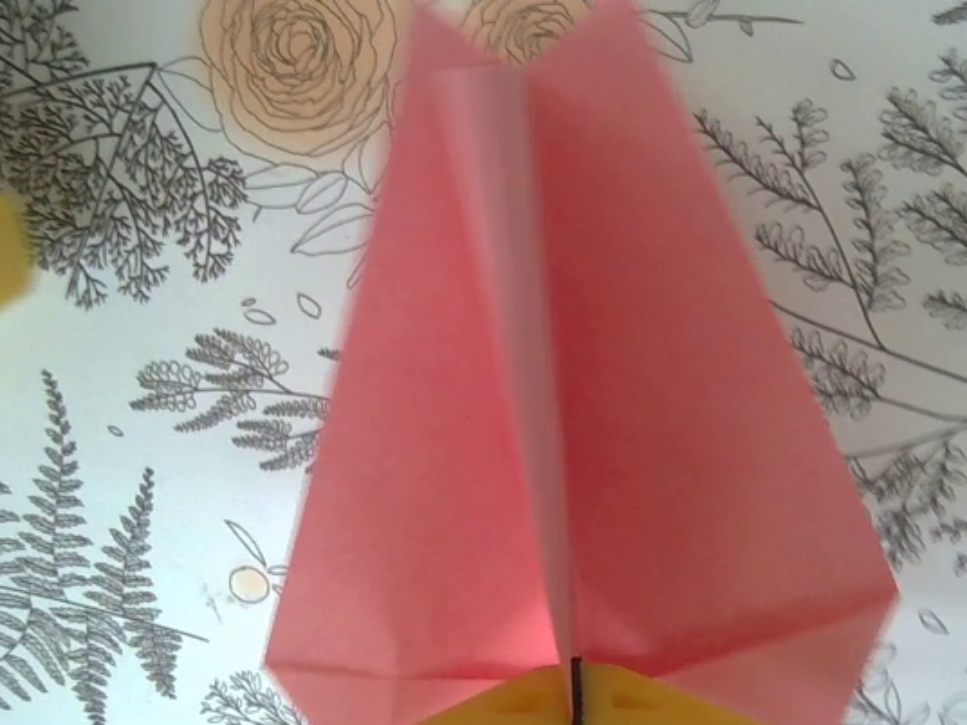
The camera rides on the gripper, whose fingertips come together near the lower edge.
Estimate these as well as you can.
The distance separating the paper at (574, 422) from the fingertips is 51 millimeters.
